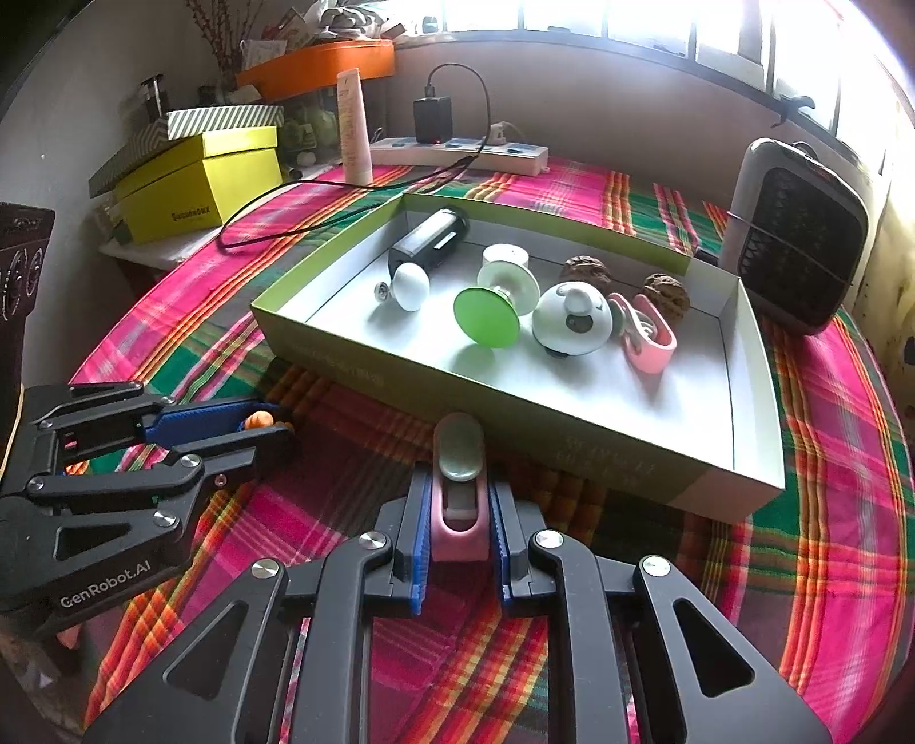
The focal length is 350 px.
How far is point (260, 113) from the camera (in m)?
0.33
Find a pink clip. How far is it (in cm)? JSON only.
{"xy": [452, 543], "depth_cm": 9.7}
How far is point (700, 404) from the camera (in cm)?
14.2
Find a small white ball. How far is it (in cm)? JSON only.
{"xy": [411, 283], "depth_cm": 17.4}
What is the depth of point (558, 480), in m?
0.13
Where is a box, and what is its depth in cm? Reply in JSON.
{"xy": [691, 438], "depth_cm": 13.1}
